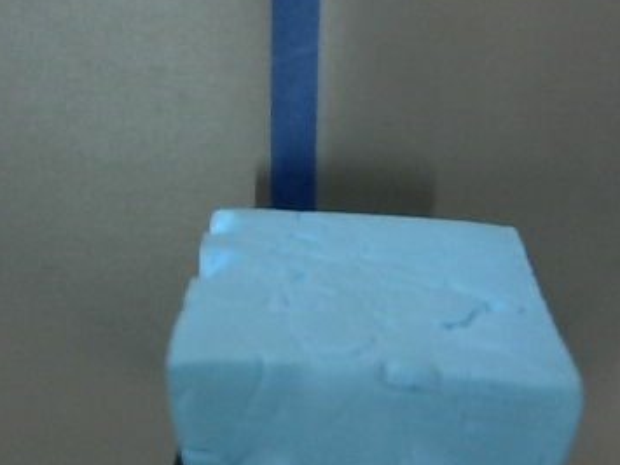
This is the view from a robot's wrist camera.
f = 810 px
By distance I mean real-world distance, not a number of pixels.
The spot at pixel 154,128 and the spot at pixel 241,443 are 8.2 cm apart.
As the crow flies, the spot at pixel 299,458 to the spot at pixel 217,13 is 9.2 cm.
The z-distance from the camera to the spot at pixel 299,458 is 12.5 cm.
From the lens, the spot at pixel 154,128 is about 17.9 cm away.
Seen from the camera, the spot at pixel 458,93 lies at a depth of 17.1 cm.
